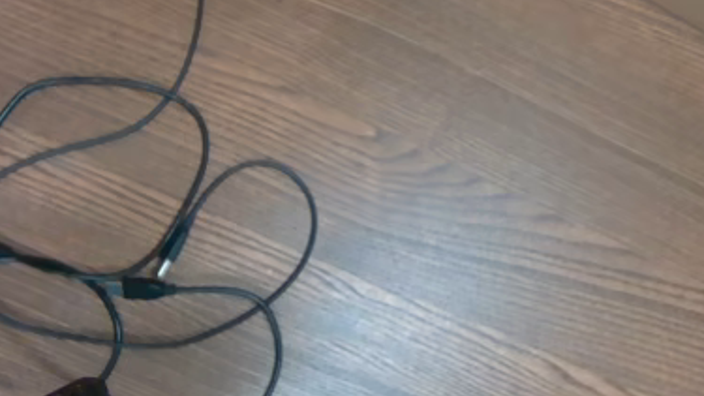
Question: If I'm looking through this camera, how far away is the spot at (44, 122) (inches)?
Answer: 19.0

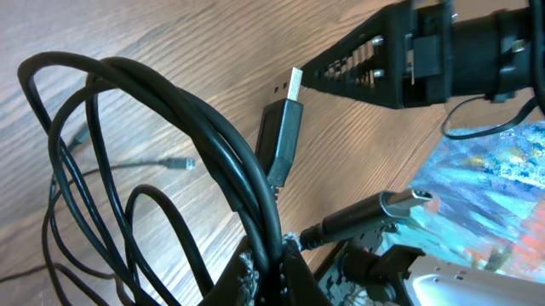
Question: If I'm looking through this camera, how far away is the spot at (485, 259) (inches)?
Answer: 40.8

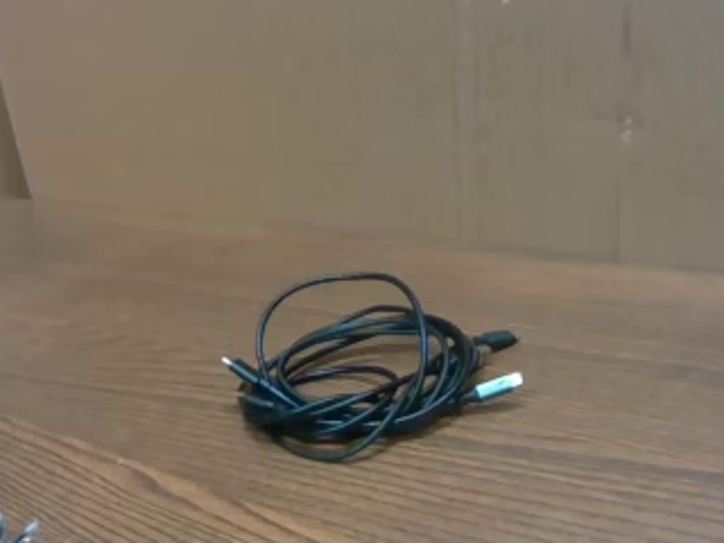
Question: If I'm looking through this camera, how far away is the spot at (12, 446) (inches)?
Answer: 18.6

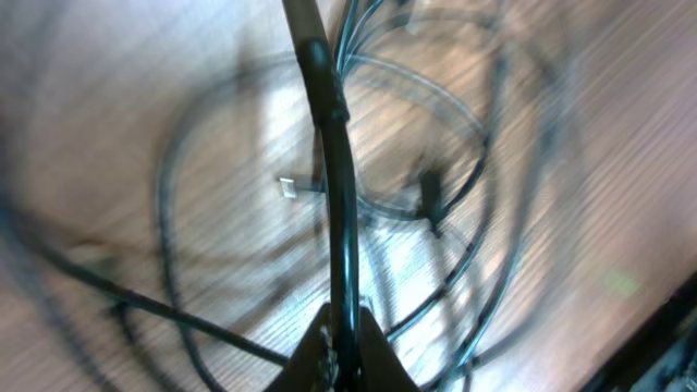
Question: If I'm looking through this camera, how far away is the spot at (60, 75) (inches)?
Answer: 5.0

